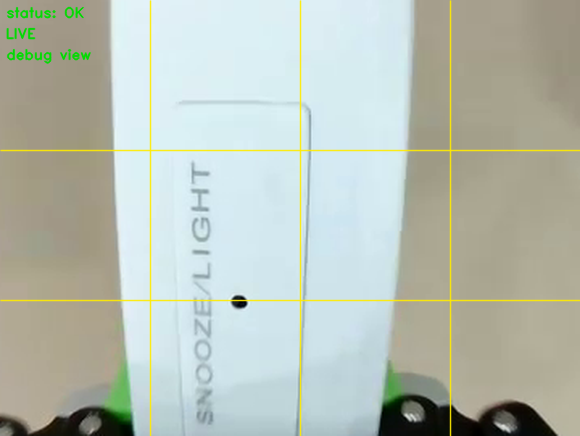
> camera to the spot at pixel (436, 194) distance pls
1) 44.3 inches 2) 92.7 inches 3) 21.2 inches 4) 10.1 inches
4) 10.1 inches
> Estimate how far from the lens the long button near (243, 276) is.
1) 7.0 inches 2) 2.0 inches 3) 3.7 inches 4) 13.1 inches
3) 3.7 inches
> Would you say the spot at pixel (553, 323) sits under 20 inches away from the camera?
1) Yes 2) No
1) Yes
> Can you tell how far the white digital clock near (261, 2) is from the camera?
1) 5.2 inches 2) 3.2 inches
2) 3.2 inches
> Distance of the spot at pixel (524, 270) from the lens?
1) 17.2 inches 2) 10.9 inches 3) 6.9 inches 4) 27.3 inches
2) 10.9 inches
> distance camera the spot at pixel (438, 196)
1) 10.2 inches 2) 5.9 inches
1) 10.2 inches
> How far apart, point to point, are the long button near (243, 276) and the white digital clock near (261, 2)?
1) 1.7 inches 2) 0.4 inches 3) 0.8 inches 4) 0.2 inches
1) 1.7 inches
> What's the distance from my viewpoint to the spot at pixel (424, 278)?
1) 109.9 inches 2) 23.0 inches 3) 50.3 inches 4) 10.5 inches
4) 10.5 inches
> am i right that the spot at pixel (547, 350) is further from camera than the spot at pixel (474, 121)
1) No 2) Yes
2) Yes
